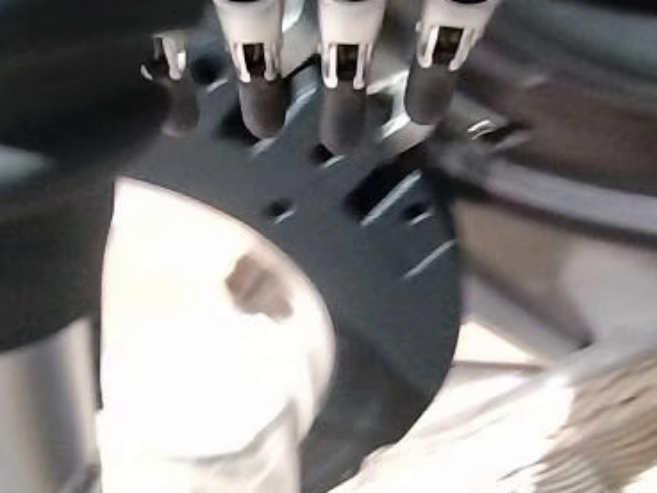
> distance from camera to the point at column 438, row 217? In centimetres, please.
Depth: 25.9 cm.
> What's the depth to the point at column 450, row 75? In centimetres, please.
I'd estimate 15.0 cm.
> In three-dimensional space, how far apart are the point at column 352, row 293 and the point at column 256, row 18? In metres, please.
0.151 m
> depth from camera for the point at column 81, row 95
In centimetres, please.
Somewhere near 5.6 cm.
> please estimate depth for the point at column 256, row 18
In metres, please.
The point at column 256, row 18 sits about 0.131 m away.
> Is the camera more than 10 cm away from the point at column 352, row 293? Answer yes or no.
Yes
